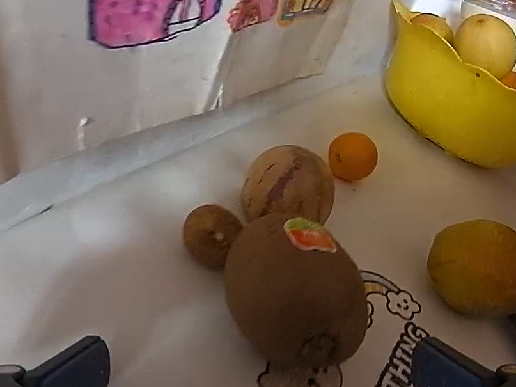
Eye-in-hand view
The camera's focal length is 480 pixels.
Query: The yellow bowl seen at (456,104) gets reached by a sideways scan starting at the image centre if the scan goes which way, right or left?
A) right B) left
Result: A
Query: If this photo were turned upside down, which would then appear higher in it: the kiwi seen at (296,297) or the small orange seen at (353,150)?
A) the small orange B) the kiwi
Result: B
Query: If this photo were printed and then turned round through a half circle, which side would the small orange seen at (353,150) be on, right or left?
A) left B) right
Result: A
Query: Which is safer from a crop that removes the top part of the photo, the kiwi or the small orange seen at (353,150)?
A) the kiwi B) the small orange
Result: A
